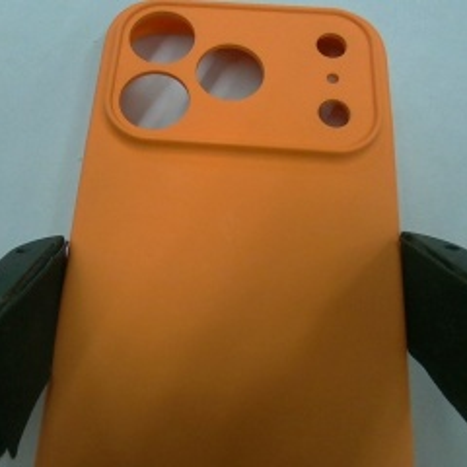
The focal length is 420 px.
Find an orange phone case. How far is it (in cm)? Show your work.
Pixel: (230, 364)
Edge pixels: (72, 234), (397, 234)
Size in pixels = 397 − 72 = 325 px
Actual size ≈ 6.7 cm
Distance = focal length × actual size / size in pixels = 420 × 6.7 / 325 = 8.7 cm
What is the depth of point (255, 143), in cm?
9.2
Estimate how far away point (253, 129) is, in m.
0.093
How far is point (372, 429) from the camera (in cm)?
7.7
